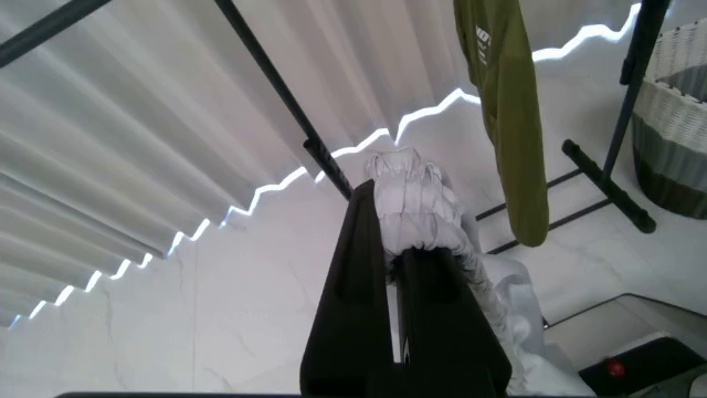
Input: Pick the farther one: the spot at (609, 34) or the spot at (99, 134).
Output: the spot at (609, 34)
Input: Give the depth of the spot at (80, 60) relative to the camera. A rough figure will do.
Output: about 4 feet
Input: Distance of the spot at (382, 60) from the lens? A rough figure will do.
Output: about 5 feet
